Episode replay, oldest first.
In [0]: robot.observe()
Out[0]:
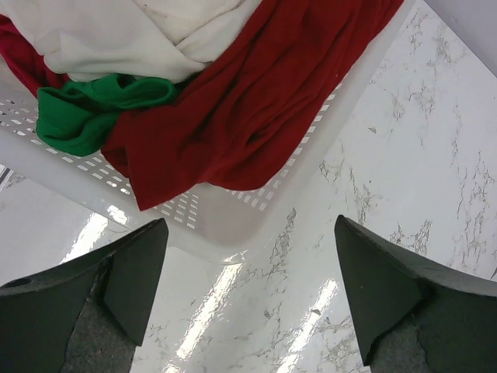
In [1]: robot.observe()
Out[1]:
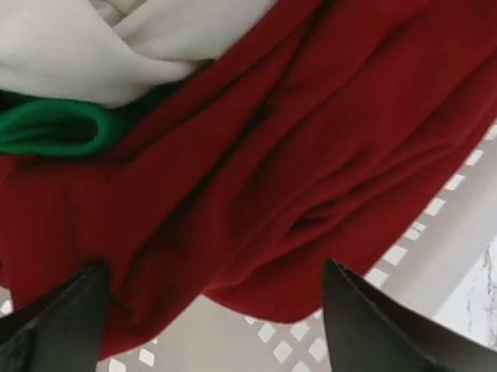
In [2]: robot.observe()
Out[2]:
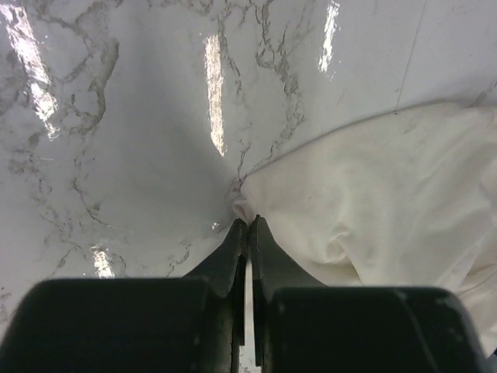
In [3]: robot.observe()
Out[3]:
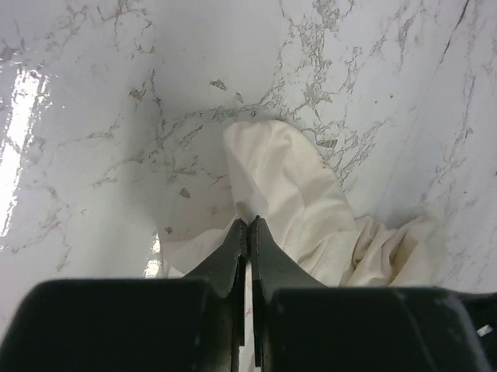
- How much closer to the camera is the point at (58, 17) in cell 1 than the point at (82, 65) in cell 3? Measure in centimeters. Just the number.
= 8.4
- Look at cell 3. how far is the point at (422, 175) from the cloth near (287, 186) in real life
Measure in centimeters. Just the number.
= 22.0
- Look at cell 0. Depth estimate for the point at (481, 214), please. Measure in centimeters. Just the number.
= 42.7
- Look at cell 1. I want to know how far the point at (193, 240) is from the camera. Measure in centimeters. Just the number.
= 13.9
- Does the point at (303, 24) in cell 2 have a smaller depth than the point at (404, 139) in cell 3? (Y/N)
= Y.
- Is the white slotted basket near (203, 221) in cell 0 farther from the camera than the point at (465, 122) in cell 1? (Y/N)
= Y.
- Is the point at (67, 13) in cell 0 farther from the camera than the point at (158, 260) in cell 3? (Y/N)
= N.
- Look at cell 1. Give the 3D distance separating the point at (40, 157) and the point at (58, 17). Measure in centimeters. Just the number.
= 4.4
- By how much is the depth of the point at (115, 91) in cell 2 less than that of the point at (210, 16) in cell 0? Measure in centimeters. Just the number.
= 8.8
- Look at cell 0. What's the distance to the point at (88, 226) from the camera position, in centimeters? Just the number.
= 28.6
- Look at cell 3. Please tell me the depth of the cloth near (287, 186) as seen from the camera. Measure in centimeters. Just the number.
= 27.5
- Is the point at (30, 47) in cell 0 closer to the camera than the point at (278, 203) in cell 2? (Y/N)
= N.
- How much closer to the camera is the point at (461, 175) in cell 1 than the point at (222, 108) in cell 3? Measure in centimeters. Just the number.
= 7.0
